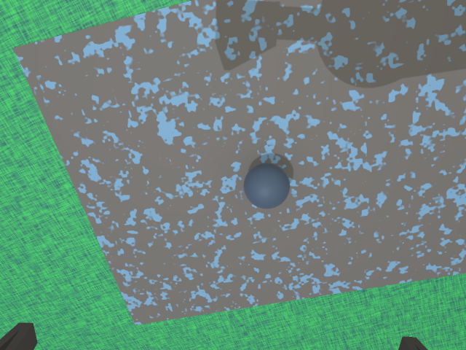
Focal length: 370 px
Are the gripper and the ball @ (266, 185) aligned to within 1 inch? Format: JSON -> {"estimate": false}
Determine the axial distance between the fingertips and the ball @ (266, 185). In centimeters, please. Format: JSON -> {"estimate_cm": 19.5}
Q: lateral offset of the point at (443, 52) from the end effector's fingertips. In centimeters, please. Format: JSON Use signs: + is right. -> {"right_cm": 16.8}
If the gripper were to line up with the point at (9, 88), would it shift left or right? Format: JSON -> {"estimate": "left"}
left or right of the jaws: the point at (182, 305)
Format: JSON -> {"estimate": "left"}
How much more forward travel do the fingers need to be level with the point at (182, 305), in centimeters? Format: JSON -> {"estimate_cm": 23.5}
